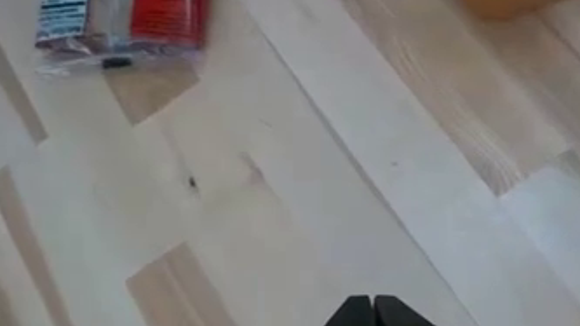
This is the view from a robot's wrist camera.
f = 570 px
In terms of distance from the camera, does the spot at pixel (363, 222) exceed the spot at pixel (229, 25)?
Options: No | Yes
Answer: No
From where this photo was taken, how far away is the spot at pixel (377, 37)?
Options: 31.1 centimeters | 19.4 centimeters
Answer: 31.1 centimeters
How far is the spot at pixel (77, 323) from where the picture was taken?
Options: 56.7 centimeters | 15.0 centimeters | 29.1 centimeters | 7.7 centimeters
Answer: 29.1 centimeters
Guess how far the spot at pixel (33, 262) is from the lens.
Options: 30.9 centimeters | 8.8 centimeters | 20.3 centimeters | 13.4 centimeters
Answer: 30.9 centimeters
How far does the spot at pixel (30, 161) lie from the point of view of this shot?
Options: 33.1 centimeters | 106.3 centimeters | 59.3 centimeters
Answer: 33.1 centimeters
What's the distance to the spot at pixel (42, 68) from the camera position?
Options: 21.9 centimeters | 56.6 centimeters | 35.2 centimeters
Answer: 35.2 centimeters
